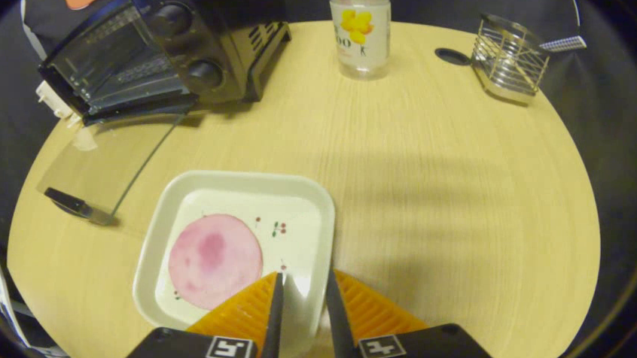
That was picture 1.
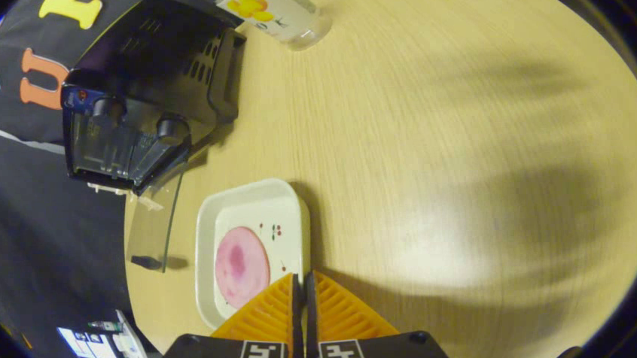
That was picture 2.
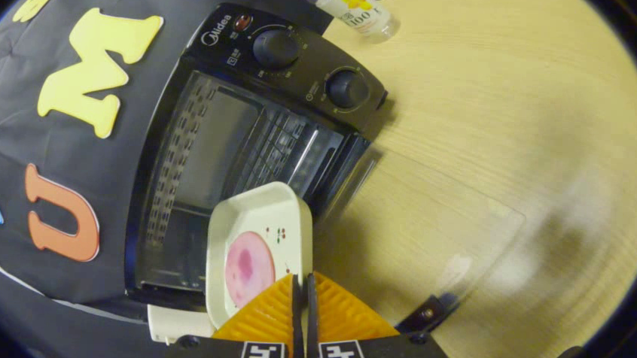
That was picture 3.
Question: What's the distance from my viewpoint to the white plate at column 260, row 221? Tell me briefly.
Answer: About 19.4 cm from the camera.

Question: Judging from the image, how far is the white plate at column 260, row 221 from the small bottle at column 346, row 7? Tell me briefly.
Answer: My estimate is 29.7 cm.

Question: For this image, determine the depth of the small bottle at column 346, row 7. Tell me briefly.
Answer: The depth is 22.3 cm.

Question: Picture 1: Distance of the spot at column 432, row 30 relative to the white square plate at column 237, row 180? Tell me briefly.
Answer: Roughly 44.8 cm.

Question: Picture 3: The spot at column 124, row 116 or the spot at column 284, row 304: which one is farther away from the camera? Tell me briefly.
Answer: Looks like the spot at column 124, row 116.

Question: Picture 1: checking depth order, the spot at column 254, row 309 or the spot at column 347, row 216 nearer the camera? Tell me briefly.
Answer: I'd say the spot at column 254, row 309.

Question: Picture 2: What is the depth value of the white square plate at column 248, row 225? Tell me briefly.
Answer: Maybe 19.3 cm.

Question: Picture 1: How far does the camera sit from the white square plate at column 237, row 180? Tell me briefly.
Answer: The camera is 18.2 cm from the white square plate at column 237, row 180.

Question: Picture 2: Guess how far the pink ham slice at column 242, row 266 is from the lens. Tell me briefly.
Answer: The depth is 18.0 cm.

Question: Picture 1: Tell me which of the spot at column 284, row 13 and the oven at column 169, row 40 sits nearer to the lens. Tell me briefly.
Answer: The oven at column 169, row 40.

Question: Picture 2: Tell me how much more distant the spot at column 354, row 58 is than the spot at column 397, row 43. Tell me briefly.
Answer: The spot at column 354, row 58 is farther by 2.4 cm.

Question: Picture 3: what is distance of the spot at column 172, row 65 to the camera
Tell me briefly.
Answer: Close to 42.4 cm.

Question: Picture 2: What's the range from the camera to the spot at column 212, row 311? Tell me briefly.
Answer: Approximately 17.9 cm.

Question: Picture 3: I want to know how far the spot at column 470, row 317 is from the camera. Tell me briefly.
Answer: The camera is 12.2 cm from the spot at column 470, row 317.

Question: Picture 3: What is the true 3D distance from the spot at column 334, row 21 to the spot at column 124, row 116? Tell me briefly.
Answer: Somewhere around 55.4 cm.

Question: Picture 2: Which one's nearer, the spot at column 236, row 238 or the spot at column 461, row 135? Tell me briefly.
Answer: The nearer one is the spot at column 461, row 135.

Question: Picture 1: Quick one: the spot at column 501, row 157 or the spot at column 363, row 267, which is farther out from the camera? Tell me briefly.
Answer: Probably the spot at column 501, row 157.

